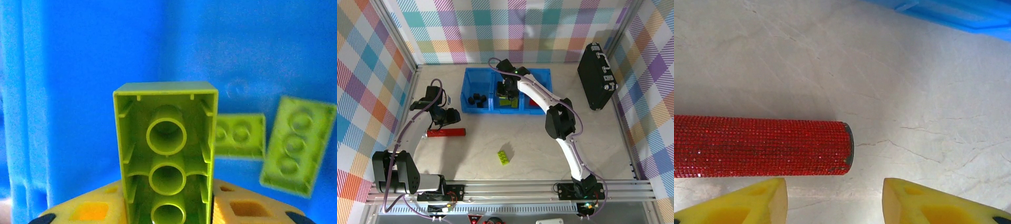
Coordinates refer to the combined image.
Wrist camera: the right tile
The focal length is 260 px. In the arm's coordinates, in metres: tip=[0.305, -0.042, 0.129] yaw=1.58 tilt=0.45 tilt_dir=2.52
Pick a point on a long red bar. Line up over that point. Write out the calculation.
Long red bar: at (737, 144)
Where the gripper would land: (801, 138)
Offset right in the image ≈ -0.038 m
Offset up in the image ≈ -0.001 m
Image right, in the arm's axes = (cos(yaw), sin(yaw)) = (cos(1.58), sin(1.58)) = (-0.009, 1.000)
Image up, in the arm's axes = (-sin(yaw), cos(yaw)) = (-1.000, -0.009)
Move = offset right × image right + offset up × image up = -0.038 × (-0.009, 1.000) + (-0.001) × (-1.000, -0.009) = (0.001, -0.038) m
New position = tip + move = (0.305, -0.042) + (0.001, -0.038) = (0.306, -0.080) m
Distance to move = √(0.001² + (-0.038)²) = 0.038 m
Lined up to begin with (within 0.02 m)? 0.038 ≥ 0.02, so no
